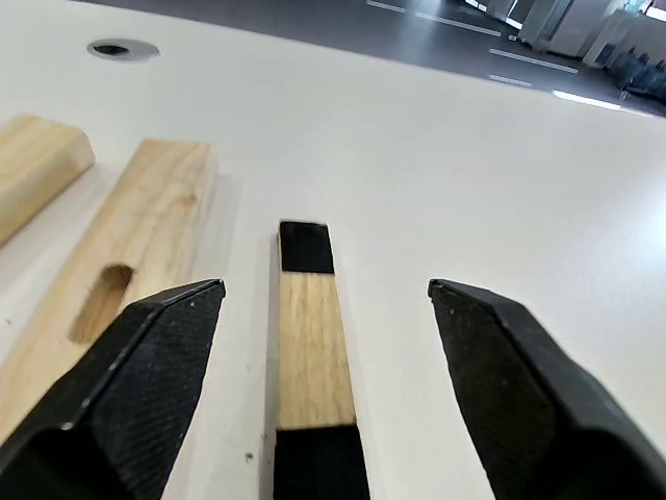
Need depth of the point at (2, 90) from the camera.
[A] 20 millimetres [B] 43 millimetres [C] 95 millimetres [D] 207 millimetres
D

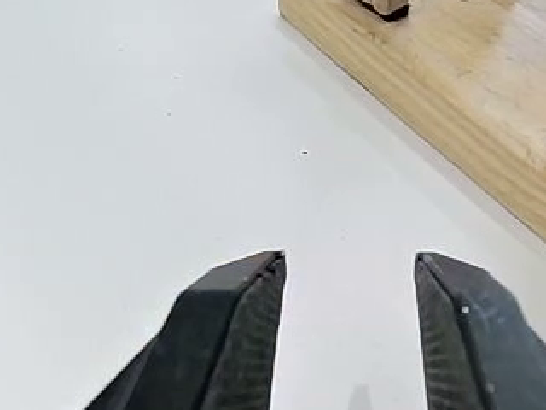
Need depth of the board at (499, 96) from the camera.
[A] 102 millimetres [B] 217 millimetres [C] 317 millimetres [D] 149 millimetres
B

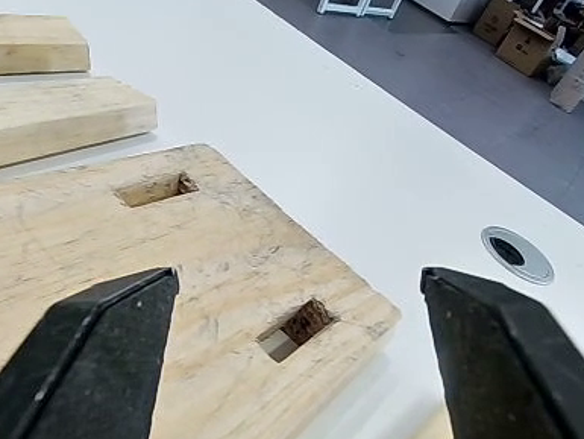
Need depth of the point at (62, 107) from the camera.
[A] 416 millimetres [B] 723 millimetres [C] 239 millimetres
C

